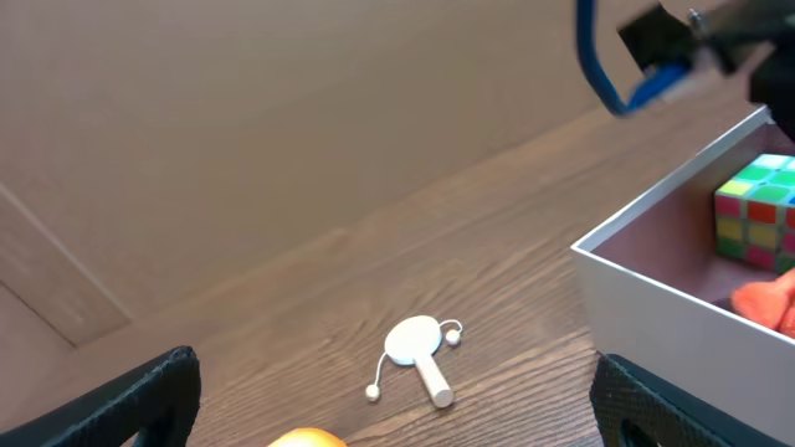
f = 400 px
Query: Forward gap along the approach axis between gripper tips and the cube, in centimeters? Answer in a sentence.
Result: The gripper's remaining advance to be level with the cube is 16.5 centimeters.
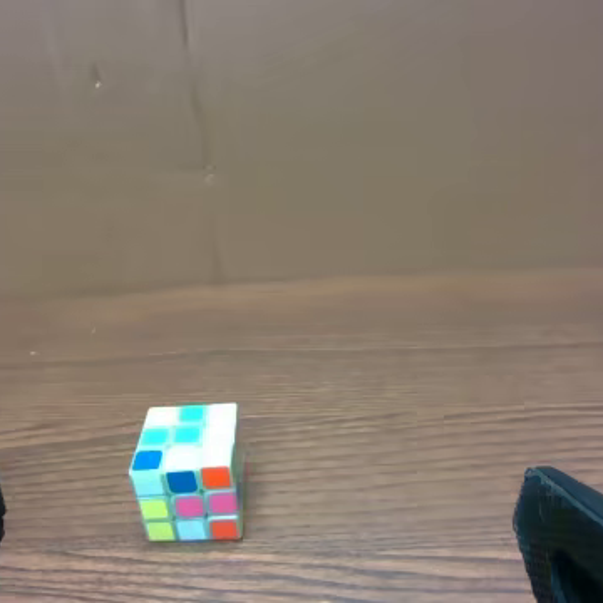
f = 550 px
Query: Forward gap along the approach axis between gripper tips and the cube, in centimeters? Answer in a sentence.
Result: The gripper's remaining advance to be level with the cube is 16.5 centimeters.
